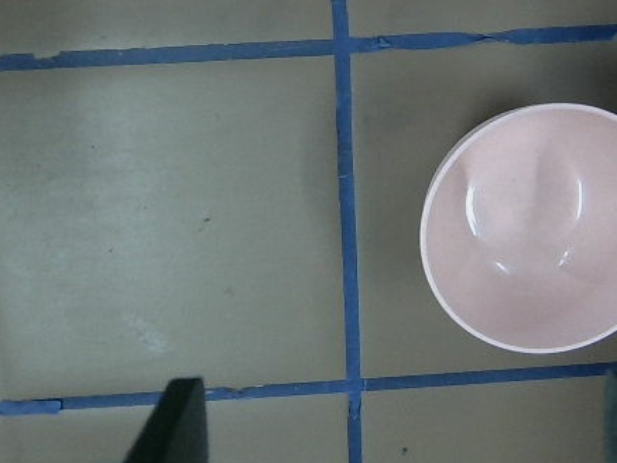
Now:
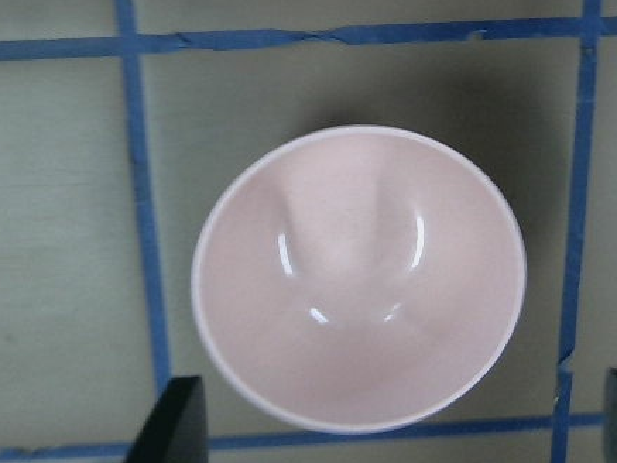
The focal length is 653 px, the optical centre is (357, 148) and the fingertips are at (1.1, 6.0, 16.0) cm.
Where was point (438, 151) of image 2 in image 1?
[608, 120]
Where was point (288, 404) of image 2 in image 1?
[483, 331]
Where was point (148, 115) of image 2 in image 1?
[354, 104]
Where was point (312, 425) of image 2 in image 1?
[503, 347]
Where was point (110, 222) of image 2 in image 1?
[318, 193]
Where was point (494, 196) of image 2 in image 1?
out of view
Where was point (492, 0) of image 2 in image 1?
out of view
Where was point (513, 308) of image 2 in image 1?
out of view
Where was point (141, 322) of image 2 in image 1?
[337, 278]
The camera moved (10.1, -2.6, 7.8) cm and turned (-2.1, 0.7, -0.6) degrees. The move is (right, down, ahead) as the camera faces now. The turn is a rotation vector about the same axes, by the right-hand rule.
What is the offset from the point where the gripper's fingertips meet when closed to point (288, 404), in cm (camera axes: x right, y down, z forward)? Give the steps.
Same point in image 1: (483, 331)
Lens distortion: small
Corrected for the turn = (483, 331) rotated by (2.1, -0.7, 0.6) degrees = (472, 306)
Disparity in x = 472 − 288 = 184 px
Pixels from centre = 472 − 357 = 115 px
Depth = (focal length × move right − pixels from centre × move ahead) ÷ disparity = (653 × 10.1 − 115 × 7.8) ÷ 184 = (6595.3 − 897) ÷ 184 = 5698.3 ÷ 184 = 31.0 cm
Right of the camera = (x − centre x) × depth ÷ focal length = (288 − 357) × 31.0 ÷ 653 = -3.3 cm
Down from the camera = (y − centre y) × depth ÷ focal length = (404 − 148) × 31.0 ÷ 653 = 12.2 cm
Offset = (right, down, depth) − fingertips = (-3.3, 12.2, 31.0) − (1.1, 6.0, 16.0) = (-4.4, 6.2, 15.0) cm
Is that point where the fingertips would close? no
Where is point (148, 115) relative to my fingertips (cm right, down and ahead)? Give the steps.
Same point in image 1: (354, 104)
Lens distortion: small
Corrected for the turn = (354, 104) rotated by (2.1, -0.7, 0.6) degrees = (347, 80)
Disparity in x = 347 − 148 = 199 px
Pixels from centre = 347 − 357 = -10 px
Depth = (focal length × move right − pixels from centre × move ahead) ÷ disparity = (653 × 10.1 − (-10) × 7.8) ÷ 199 = (6595.3 − (-78)) ÷ 199 = 6673.3 ÷ 199 = 33.5 cm
Right of the camera = (x − centre x) × depth ÷ focal length = (148 − 357) × 33.5 ÷ 653 = -10.7 cm
Down from the camera = (y − centre y) × depth ÷ focal length = (115 − 148) × 33.5 ÷ 653 = -1.7 cm
Offset = (right, down, depth) − fingertips = (-10.7, -1.7, 33.5) − (1.1, 6.0, 16.0) = (-11.8, -7.7, 17.5) cm
Is that point where the fingertips would close? no
